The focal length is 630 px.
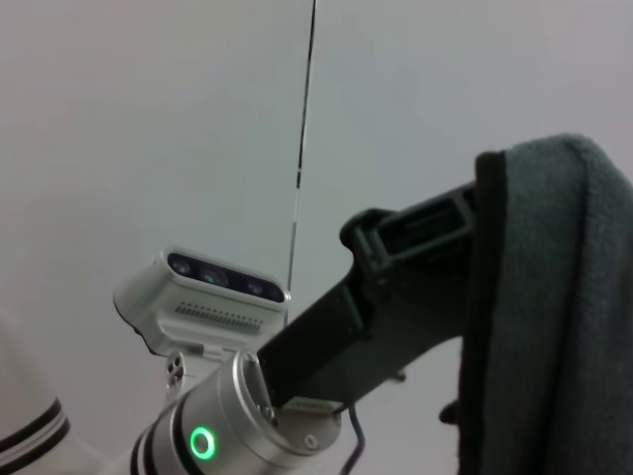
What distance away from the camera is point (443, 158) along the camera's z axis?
2.282ft

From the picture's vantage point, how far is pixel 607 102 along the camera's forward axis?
2.285ft

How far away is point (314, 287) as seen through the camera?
687mm

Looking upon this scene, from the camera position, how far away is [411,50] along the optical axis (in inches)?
26.67

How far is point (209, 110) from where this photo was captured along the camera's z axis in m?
0.667

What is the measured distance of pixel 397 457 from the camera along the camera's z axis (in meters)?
0.719

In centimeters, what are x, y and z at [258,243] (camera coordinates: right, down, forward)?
(-6.3, 0.6, 67.7)

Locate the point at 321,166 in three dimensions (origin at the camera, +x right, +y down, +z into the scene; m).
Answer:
(0.006, -0.077, 0.680)

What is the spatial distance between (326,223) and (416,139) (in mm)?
136

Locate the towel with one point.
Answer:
(562, 304)

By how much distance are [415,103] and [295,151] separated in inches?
5.61

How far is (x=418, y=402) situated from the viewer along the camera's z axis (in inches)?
28.22

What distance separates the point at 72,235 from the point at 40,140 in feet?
0.337

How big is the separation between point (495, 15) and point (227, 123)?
1.018 ft

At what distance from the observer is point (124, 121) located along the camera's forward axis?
0.661 meters
